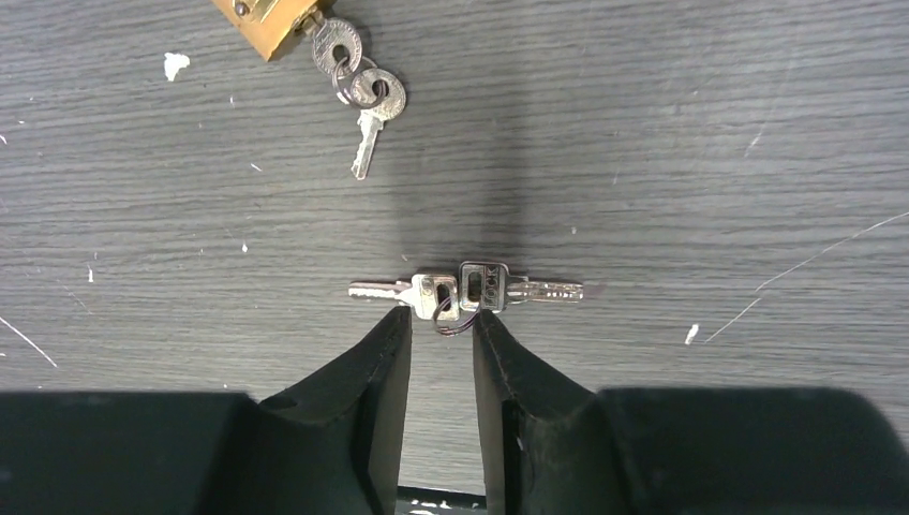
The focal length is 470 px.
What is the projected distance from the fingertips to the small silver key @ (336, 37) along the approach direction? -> Looks like 0.044 m.
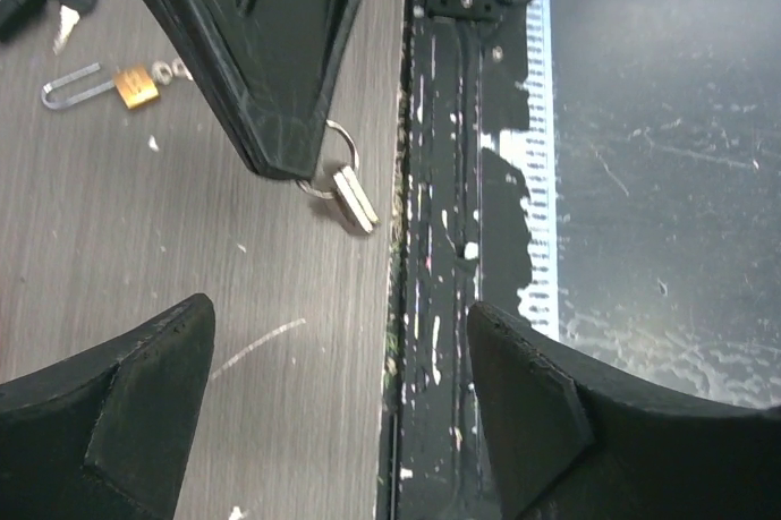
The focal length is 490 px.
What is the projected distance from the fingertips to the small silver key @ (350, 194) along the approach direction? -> Looks like 0.203 m.
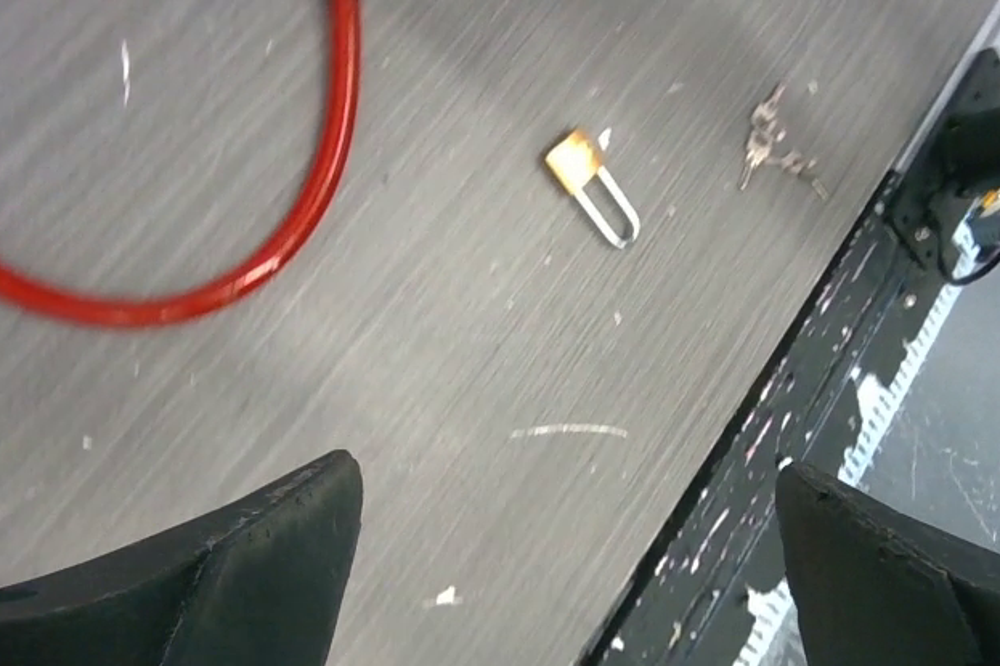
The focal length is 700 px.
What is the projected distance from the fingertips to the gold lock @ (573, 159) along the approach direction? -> Looks like 0.269 m.
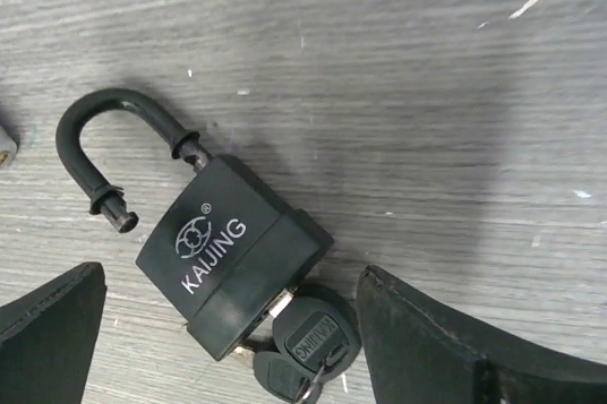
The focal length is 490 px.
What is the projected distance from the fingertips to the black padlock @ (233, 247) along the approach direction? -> Looks like 0.011 m.
